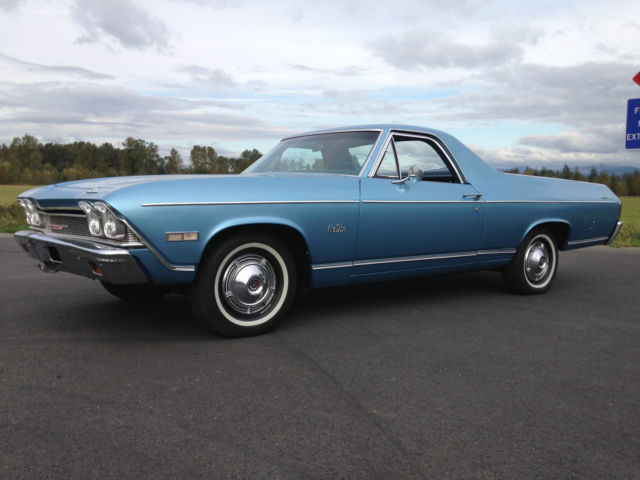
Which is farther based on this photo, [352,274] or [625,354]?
[352,274]

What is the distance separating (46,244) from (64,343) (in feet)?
2.20

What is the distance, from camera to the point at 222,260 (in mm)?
3723

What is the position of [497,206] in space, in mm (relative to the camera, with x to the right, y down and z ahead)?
(1607, -303, 5254)

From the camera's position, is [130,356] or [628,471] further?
[130,356]

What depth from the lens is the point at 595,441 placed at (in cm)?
243

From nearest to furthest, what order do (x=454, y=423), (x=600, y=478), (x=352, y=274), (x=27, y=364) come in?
(x=600, y=478), (x=454, y=423), (x=27, y=364), (x=352, y=274)

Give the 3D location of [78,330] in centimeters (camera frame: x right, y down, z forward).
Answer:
(-168, 63, 404)

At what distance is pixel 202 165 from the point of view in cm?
806

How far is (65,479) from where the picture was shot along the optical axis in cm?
204

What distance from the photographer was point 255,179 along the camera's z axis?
3926 mm

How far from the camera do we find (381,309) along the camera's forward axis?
489 centimetres

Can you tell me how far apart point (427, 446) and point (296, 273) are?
2.02 metres

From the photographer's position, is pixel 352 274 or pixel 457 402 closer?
pixel 457 402

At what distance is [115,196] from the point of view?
11.1ft

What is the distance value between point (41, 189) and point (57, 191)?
0.38 meters

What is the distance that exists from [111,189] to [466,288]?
3801mm

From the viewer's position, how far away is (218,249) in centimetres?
370

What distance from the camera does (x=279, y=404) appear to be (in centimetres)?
275

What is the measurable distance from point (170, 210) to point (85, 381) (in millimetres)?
1070

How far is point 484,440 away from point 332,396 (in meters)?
0.78

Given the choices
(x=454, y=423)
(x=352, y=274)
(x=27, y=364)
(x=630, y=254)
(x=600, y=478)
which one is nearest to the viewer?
(x=600, y=478)

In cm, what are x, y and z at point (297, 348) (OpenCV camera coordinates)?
(-14, 69, 371)
